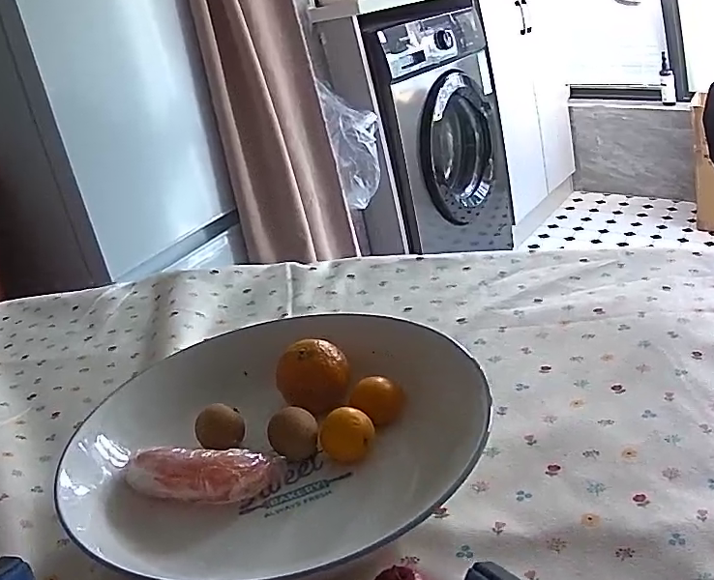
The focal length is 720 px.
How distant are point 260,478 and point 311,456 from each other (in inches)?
1.38

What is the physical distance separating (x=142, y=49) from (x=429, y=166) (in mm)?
887

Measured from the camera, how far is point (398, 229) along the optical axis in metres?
1.789

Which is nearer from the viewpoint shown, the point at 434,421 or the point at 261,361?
the point at 434,421

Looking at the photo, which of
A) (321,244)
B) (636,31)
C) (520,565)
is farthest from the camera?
(636,31)

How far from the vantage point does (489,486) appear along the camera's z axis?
12.24 inches

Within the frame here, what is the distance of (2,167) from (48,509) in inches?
37.78

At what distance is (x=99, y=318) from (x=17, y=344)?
7.7cm

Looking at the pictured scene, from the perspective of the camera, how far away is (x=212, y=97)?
127.0 cm

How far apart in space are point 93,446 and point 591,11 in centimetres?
273.6

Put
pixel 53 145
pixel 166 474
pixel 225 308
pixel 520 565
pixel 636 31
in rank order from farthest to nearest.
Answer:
pixel 636 31
pixel 53 145
pixel 225 308
pixel 166 474
pixel 520 565

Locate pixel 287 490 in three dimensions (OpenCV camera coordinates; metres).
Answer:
(-0.031, 0.093, 0.326)

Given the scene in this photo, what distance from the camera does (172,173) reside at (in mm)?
1224

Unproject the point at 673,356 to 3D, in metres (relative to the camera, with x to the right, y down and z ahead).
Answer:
(0.177, 0.031, 0.373)

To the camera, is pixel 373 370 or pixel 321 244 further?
pixel 321 244

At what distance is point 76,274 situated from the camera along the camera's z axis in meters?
1.132

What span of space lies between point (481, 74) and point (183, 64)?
1.118 meters

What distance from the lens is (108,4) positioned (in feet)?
3.558

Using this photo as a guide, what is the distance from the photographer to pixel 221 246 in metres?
1.328

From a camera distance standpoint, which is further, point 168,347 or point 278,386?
point 168,347

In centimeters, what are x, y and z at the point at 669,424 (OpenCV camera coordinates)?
(15.4, 6.0, 32.3)

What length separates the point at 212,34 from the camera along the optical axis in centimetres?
123.1

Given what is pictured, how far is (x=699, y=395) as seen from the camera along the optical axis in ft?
1.110
